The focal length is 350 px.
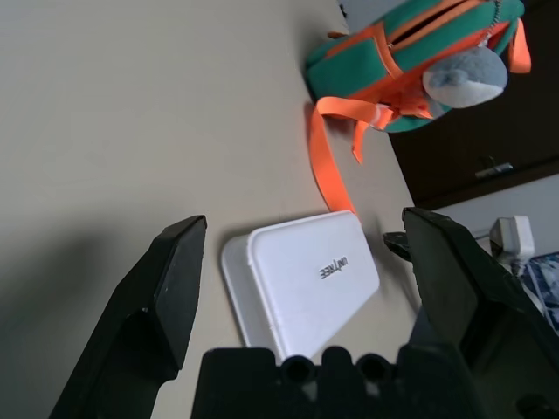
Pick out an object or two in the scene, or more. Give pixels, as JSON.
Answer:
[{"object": "case", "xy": [302, 279]}]

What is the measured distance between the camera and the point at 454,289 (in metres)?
0.09

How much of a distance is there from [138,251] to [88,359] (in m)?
0.12

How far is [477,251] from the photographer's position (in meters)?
0.09

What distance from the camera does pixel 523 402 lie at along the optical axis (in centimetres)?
6.4

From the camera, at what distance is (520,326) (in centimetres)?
7.1

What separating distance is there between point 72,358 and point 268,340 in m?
0.11

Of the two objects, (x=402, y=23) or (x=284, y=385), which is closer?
(x=284, y=385)

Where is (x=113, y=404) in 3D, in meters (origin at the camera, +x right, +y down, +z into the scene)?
(-0.033, 0.039, 0.068)

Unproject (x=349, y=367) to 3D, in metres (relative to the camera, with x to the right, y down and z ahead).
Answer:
(0.013, 0.029, 0.063)

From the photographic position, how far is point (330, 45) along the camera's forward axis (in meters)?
0.47

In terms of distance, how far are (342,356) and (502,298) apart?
0.127ft

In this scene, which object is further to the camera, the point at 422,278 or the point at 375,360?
the point at 422,278

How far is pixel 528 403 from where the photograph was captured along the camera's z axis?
0.208ft

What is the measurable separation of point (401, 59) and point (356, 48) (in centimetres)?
6.0

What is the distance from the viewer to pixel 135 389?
7.7 centimetres

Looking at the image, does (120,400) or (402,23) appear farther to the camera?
(402,23)

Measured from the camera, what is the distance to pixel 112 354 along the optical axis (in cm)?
6.9
